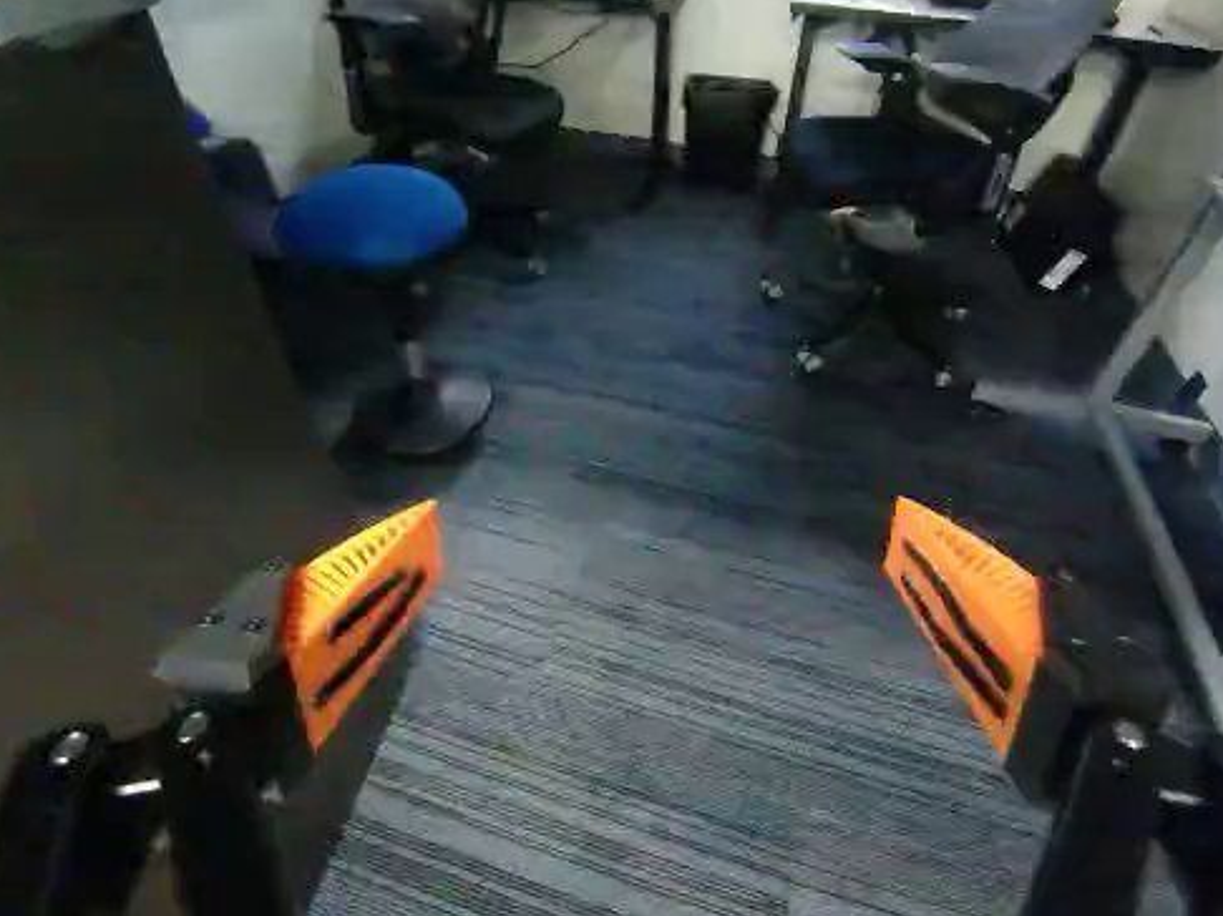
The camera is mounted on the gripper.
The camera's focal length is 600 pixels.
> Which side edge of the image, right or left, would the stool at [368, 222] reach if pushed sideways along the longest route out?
right
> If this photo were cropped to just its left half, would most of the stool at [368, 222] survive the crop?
yes
